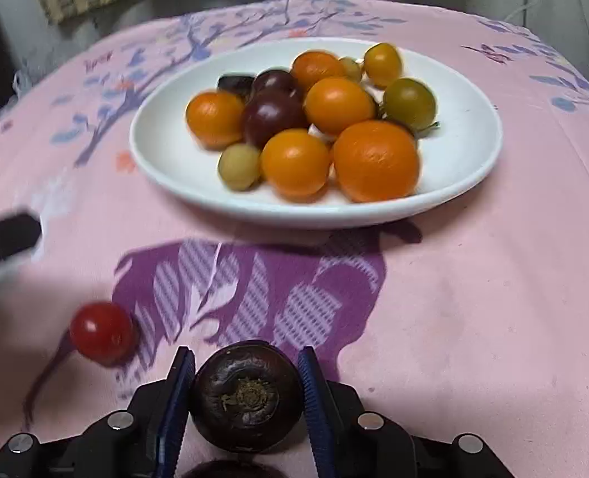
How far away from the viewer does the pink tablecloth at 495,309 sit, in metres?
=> 0.137 metres
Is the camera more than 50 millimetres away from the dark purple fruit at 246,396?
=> Yes
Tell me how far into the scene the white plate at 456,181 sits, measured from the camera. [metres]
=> 0.153 metres
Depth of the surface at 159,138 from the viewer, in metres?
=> 0.221 metres
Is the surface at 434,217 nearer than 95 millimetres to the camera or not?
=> No
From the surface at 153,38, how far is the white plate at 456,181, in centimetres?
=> 56.4 centimetres
